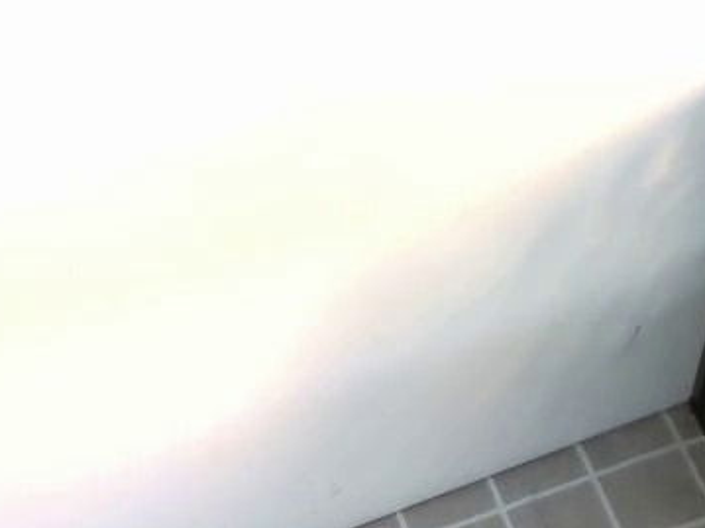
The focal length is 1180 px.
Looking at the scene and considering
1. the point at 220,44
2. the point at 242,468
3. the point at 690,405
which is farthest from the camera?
the point at 690,405

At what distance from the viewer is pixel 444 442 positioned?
1.838 ft

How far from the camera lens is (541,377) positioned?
1.774 ft

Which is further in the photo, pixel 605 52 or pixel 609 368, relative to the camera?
pixel 609 368

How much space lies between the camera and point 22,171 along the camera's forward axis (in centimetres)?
33.0

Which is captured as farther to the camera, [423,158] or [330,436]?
[330,436]

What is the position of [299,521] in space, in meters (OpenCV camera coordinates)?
(-0.025, 0.124, 0.575)

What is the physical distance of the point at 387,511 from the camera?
1.972 ft

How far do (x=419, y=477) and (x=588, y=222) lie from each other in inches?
7.51

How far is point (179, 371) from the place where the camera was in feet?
1.43

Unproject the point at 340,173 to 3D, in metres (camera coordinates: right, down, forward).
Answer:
(-0.004, -0.029, 0.376)

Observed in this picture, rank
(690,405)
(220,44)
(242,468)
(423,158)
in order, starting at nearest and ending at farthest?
(220,44)
(423,158)
(242,468)
(690,405)

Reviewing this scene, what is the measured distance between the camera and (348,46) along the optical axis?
0.33m

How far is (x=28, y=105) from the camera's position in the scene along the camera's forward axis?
1.025 ft

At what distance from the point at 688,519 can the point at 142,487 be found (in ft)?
0.89

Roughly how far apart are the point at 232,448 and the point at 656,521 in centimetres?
22.9

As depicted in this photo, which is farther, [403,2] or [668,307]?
[668,307]

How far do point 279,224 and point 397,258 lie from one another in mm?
55

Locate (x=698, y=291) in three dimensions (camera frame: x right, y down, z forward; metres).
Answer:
(0.155, 0.012, 0.523)

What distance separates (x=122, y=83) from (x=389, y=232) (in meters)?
0.12

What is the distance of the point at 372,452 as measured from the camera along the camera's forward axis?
54.2 centimetres

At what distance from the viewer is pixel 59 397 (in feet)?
1.38
